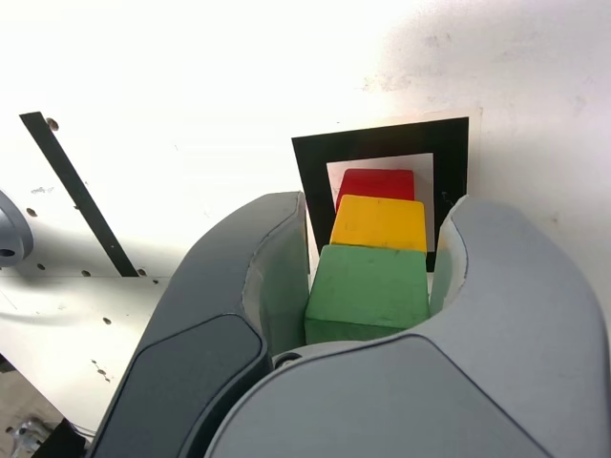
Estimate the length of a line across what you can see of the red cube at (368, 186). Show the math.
True size ≈ 4.1 cm
Endpoints: (340, 190), (414, 180)
Apparent size = sqrt((414 - 340)^2 + (190 - 180)^2) = 75 px
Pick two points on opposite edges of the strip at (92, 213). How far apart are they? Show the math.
True size ≈ 14.8 cm
Endpoints: (29, 113), (132, 276)
Apparent size = sqrt((132 - 29)^2 + (276 - 113)^2) = 193 px
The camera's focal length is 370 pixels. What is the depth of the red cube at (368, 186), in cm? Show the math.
Distance from the camera = focal length * true size / apparent size = 370 * 4.1 / 75 = 20.2 cm
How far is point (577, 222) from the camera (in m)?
0.211
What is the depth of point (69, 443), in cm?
62.6
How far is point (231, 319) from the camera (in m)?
0.073
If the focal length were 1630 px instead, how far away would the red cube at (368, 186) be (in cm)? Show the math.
Distance from the camera = focal length * true size / apparent size = 1630 * 4.1 / 75 = 89.1 cm
